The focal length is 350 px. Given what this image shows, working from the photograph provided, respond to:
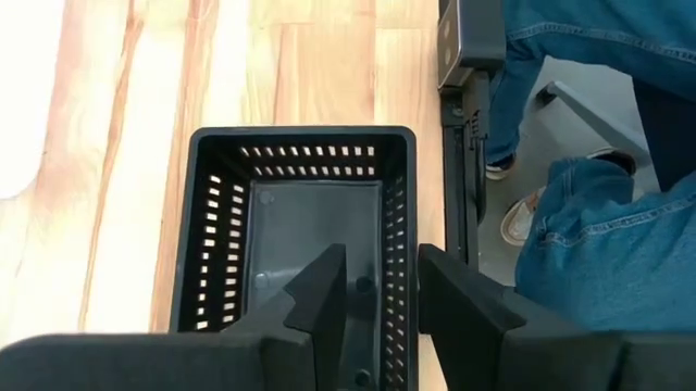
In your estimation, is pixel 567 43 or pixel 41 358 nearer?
pixel 41 358

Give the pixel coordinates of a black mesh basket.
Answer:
(294, 250)

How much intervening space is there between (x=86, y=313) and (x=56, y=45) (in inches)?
8.03

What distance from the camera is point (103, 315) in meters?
0.229

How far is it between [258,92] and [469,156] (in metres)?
0.152

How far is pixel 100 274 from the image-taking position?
23.4cm

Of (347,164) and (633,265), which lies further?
(633,265)

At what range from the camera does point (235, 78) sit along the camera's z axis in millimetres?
253

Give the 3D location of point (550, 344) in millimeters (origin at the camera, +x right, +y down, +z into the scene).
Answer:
(26, 19, 46)

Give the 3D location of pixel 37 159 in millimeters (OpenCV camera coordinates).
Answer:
(-226, -29, 252)

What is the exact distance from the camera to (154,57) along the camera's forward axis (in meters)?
0.260

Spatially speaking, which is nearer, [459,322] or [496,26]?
[459,322]

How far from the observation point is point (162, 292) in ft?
0.753

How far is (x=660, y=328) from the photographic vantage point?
14.85 inches

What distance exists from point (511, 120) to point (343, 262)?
2.641 ft

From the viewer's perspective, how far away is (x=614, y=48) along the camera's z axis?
519mm

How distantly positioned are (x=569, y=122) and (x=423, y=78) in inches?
40.36

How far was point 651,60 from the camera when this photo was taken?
51.0cm
